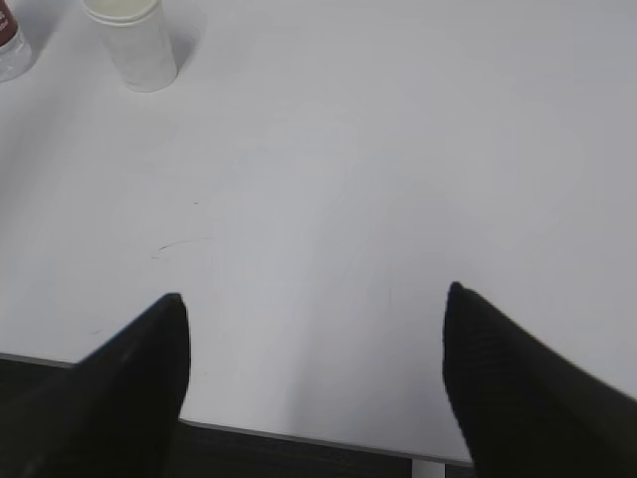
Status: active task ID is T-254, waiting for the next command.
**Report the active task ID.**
The active task ID is T-254.

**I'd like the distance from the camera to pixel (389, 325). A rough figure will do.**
0.35m

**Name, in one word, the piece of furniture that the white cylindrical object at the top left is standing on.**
Table

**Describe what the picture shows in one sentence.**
Two dark gripper fingers reach over a mostly empty white surface, with a white cylindrical object and part of a clear and dark red object at the top left.

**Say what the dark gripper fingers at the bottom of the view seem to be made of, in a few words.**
Black plastic or rubber

